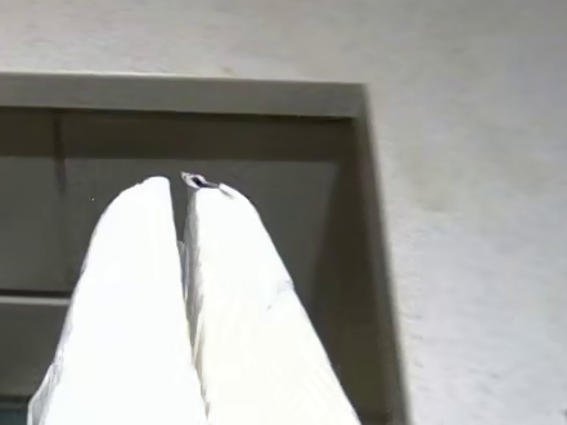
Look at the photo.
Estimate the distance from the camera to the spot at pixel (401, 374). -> around 50.5 centimeters
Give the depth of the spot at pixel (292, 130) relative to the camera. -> around 64.0 centimeters
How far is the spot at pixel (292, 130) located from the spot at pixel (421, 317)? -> around 18.4 centimeters
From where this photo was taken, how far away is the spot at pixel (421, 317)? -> around 53.0 centimeters
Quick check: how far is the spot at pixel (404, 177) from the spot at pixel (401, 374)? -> around 14.2 centimeters
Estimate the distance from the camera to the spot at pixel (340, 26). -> around 64.9 centimeters
